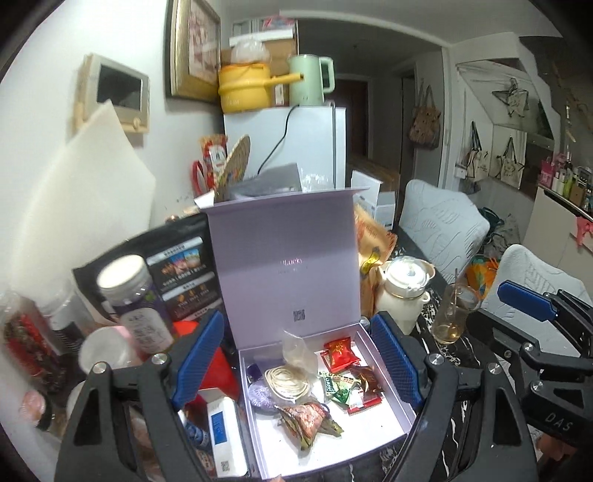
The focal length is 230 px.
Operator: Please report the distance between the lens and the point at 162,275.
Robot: 27.4 centimetres from the camera.
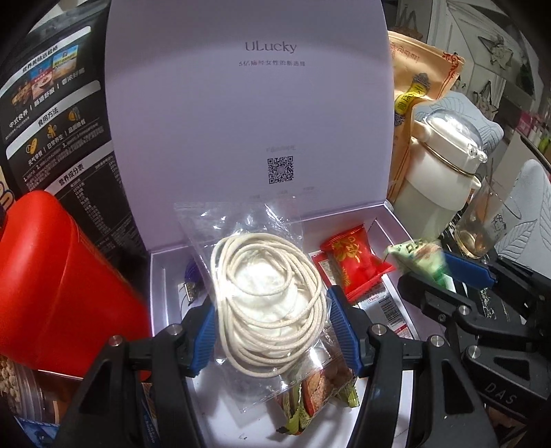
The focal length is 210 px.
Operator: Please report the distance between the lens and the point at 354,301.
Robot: 17.4 centimetres from the camera.
